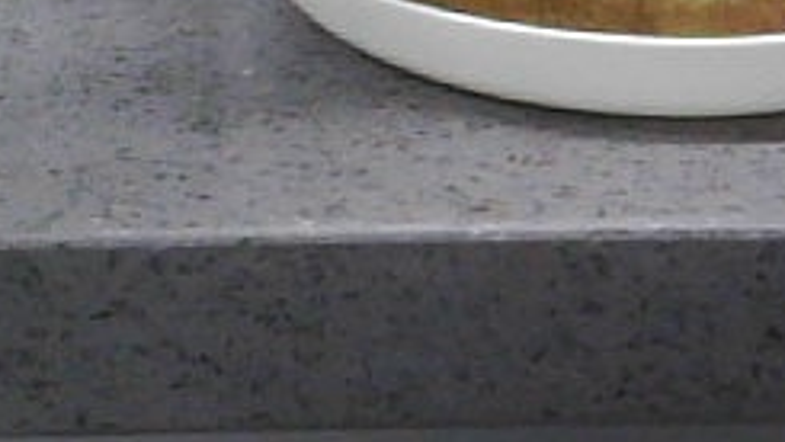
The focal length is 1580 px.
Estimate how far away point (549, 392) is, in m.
0.273
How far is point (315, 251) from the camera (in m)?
0.261
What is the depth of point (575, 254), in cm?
26.2
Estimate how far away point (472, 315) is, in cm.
26.7
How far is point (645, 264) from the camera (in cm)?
26.3
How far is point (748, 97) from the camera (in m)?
0.281
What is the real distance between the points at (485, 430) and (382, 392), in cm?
3.7
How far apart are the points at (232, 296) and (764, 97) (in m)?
0.100
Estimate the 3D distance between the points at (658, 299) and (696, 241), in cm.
1.2
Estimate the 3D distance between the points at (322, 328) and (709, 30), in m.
0.095
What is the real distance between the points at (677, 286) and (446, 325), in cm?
3.9
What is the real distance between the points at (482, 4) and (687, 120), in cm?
5.0
